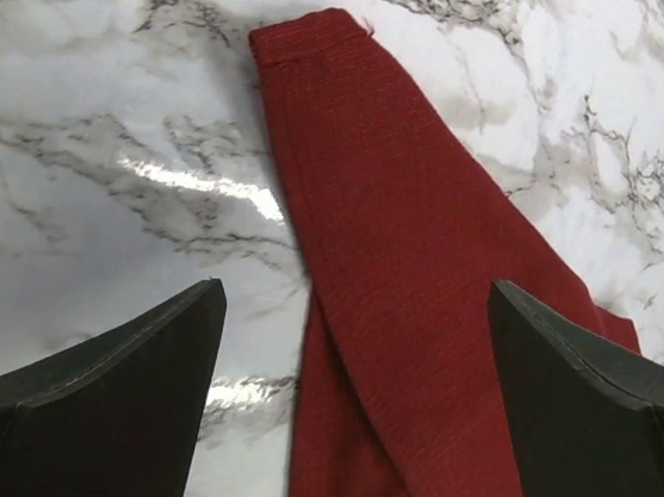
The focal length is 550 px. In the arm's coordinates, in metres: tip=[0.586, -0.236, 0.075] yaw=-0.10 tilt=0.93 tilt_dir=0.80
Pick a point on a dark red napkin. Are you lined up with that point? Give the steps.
Dark red napkin: at (404, 468)
Where the gripper would land, going straight down: (267, 261)
Gap right in the image ≈ 0.040 m
Gap up in the image ≈ -0.083 m
Image right, in the arm's axes = (cos(yaw), sin(yaw)) = (cos(-0.10), sin(-0.10)) = (0.995, -0.100)
Image up, in the arm's axes = (-sin(yaw), cos(yaw)) = (0.100, 0.995)
Move = gap right * image right + gap up * image up = 0.040 * (0.995, -0.100) + (-0.083) * (0.100, 0.995) = (0.032, -0.087) m
Goal = tip + move = (0.586, -0.236) + (0.032, -0.087) = (0.618, -0.323) m
Distance to move = sqrt(0.032^2 + (-0.087)^2) = 0.093 m
Lined up (within 0.02 m)? 0.093 >= 0.02, so no
